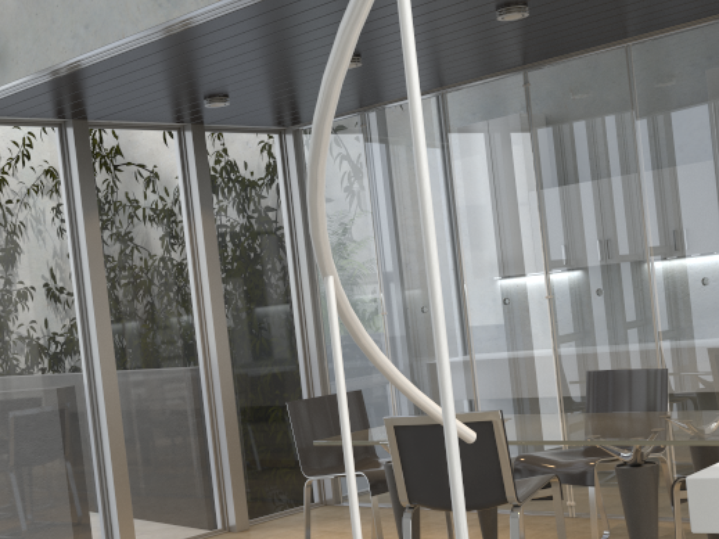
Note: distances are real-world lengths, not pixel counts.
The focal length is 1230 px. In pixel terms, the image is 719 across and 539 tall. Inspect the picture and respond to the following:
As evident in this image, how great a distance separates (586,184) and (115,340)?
3.01 meters

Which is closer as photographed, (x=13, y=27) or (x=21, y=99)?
(x=13, y=27)

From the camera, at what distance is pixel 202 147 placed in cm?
812

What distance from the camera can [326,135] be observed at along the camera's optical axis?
6.05 ft

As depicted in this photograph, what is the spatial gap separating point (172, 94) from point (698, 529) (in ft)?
19.7

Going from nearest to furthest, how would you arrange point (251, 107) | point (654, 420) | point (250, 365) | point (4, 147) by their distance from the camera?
point (654, 420) < point (4, 147) < point (251, 107) < point (250, 365)

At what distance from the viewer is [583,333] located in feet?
23.5

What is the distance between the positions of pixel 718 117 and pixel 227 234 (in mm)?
3371

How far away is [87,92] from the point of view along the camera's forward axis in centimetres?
661

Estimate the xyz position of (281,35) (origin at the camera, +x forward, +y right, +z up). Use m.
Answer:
(5.79, -0.36, 1.09)

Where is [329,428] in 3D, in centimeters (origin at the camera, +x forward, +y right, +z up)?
(680, -17, -89)

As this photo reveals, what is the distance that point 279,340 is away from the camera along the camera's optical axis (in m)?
8.60

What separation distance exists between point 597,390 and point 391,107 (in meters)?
2.57

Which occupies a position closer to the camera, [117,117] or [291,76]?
[291,76]

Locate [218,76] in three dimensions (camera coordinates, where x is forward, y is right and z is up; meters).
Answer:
(6.60, -0.75, 1.02)

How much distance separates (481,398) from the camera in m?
7.76

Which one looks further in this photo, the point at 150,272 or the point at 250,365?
the point at 250,365

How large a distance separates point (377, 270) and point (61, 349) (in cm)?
217

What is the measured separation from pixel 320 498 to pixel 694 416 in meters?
3.79

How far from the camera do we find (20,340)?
7.12 meters

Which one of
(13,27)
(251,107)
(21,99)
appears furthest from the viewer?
(251,107)

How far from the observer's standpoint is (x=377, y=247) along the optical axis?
8.22m

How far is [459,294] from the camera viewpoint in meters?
7.84
